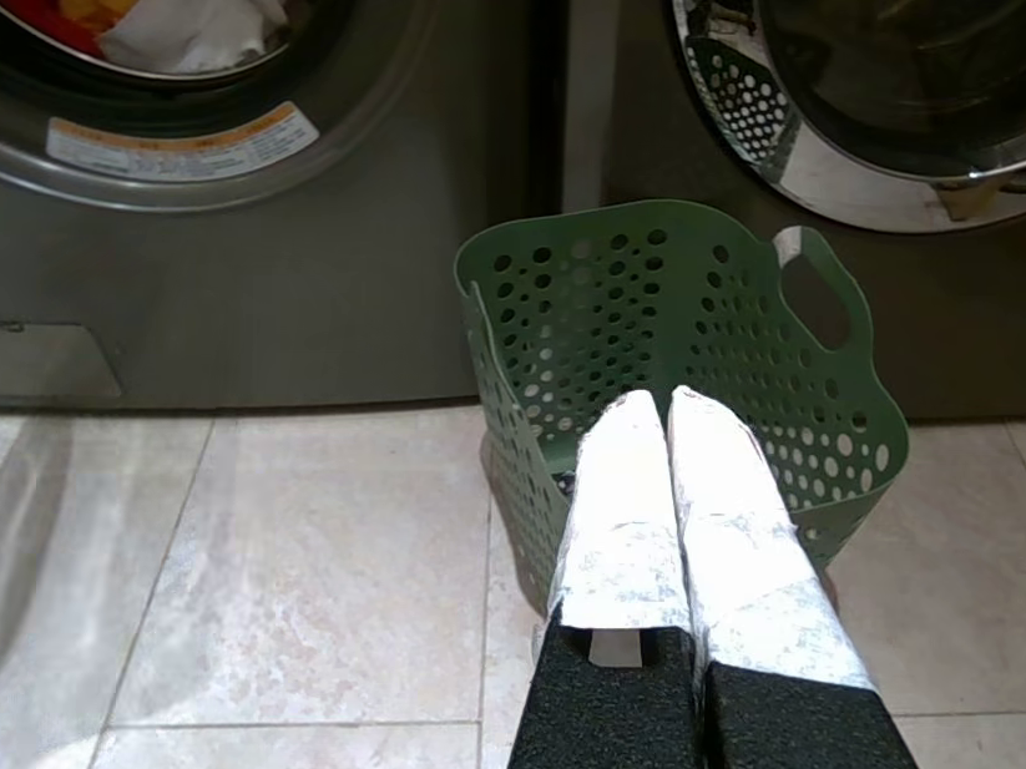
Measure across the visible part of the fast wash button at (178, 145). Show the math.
True size ~ 24.6 cm
Edge pixels: (48, 154), (318, 136)
Apparent size = sqrt((318 - 48)**2 + (154 - 136)**2) = 271 px
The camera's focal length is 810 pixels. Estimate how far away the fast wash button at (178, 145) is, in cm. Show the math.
Depth = focal length * true size / apparent size = 810 * 24.6 / 271 = 73.5 cm
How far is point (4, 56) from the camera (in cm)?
71.1
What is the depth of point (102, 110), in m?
0.740
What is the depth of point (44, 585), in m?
0.805
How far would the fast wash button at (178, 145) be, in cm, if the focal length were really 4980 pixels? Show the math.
Depth = focal length * true size / apparent size = 4980 * 24.6 / 271 = 452.1 cm
